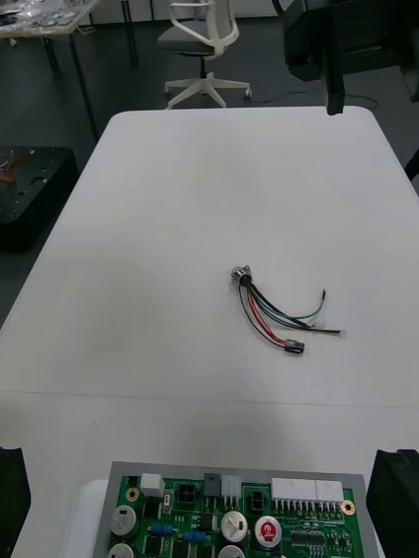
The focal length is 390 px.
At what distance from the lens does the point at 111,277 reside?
2.160 feet

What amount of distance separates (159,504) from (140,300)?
14.47 inches

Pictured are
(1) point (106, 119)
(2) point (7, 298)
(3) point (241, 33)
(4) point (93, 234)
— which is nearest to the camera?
(4) point (93, 234)

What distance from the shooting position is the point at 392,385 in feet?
1.639

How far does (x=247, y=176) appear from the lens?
0.849 meters

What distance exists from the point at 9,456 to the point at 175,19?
2836mm

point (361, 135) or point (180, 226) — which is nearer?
point (180, 226)

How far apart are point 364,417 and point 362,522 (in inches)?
8.65

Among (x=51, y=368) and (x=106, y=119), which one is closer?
(x=51, y=368)

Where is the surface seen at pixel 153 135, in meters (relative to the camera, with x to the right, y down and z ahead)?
(-0.145, -0.373, 1.001)

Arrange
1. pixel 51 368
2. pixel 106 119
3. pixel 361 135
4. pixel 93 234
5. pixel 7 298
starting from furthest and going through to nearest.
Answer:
pixel 106 119 → pixel 7 298 → pixel 361 135 → pixel 93 234 → pixel 51 368

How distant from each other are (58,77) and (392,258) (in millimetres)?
3491

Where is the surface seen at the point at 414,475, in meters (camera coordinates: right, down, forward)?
(0.046, 0.044, 0.087)

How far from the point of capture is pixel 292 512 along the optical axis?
0.272 metres

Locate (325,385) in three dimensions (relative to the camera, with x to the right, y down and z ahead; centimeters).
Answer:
(14.9, 13.7, 50.4)

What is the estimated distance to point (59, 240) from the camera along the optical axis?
0.735 meters

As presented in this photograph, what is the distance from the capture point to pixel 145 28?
4.157m

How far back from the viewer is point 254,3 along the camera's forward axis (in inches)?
153.41

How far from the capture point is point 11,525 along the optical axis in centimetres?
8.8

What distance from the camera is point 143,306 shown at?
0.609 m

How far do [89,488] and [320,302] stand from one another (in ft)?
1.322

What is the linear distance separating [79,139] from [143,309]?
2216mm

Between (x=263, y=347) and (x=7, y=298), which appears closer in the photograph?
(x=263, y=347)
